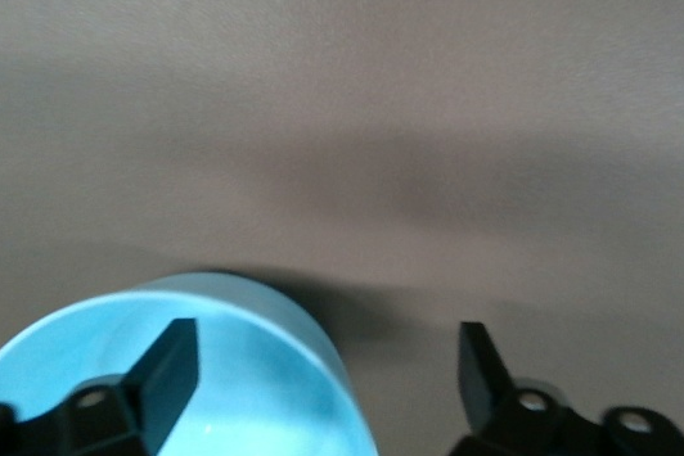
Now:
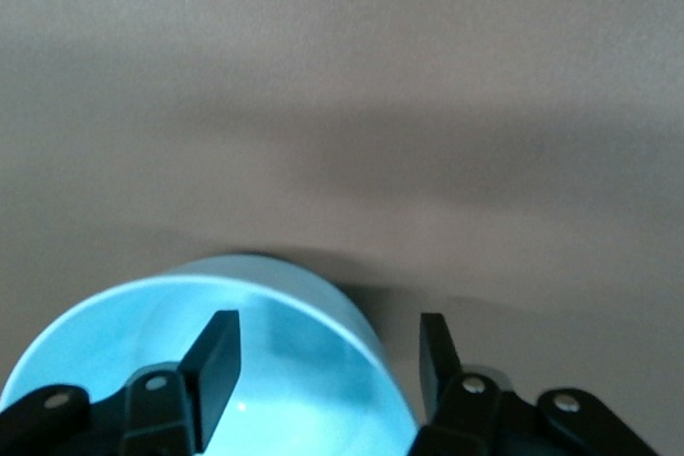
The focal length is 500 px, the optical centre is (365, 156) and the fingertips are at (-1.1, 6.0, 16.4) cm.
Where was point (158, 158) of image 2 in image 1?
[128, 177]
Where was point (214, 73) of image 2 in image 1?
[187, 94]
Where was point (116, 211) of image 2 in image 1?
[84, 227]
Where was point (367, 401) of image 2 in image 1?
[330, 416]
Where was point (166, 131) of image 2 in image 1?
[137, 150]
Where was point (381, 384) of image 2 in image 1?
[340, 399]
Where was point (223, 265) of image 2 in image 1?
[188, 282]
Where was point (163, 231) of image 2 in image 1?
[131, 249]
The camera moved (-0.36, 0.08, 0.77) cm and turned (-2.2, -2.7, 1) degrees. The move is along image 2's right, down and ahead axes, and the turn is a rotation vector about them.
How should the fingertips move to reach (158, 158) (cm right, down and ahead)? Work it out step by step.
In image 1: (128, 177)
Lens distortion: small
Without the rotation = (128, 177) rotated by (2.2, 2.7, -1) degrees = (157, 161)
Parallax in y = 161 − 158 = 3 px, too small to triangulate
Estimated depth ≈ 16.6 cm
Right of the camera = (x − centre x) × depth ÷ focal length = (158 − 365) × 16.6 ÷ 500 = -6.9 cm
Down from the camera = (y − centre y) × depth ÷ focal length = (158 − 156) × 16.6 ÷ 500 = 0.1 cm
From the fingertips = (right, down, depth) − fingertips = (-6.9, 0.1, 16.6) − (-1.1, 6.0, 16.4) = (-5.8, -5.9, 0.2) cm
Between the fingers? no
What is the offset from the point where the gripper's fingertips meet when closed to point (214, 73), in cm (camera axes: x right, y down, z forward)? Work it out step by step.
In image 1: (187, 94)
Lens distortion: small
Without the rotation = (187, 94) rotated by (2.2, 2.7, -1) degrees = (211, 78)
Parallax in y = 78 − 73 = 5 px, too small to triangulate
Estimated depth ≈ 16.1 cm
Right of the camera = (x − centre x) × depth ÷ focal length = (214 − 365) × 16.1 ÷ 500 = -4.9 cm
Down from the camera = (y − centre y) × depth ÷ focal length = (73 − 156) × 16.1 ÷ 500 = -2.7 cm
From the fingertips = (right, down, depth) − fingertips = (-4.9, -2.7, 16.1) − (-1.1, 6.0, 16.4) = (-3.8, -8.7, -0.3) cm
Between the fingers? no
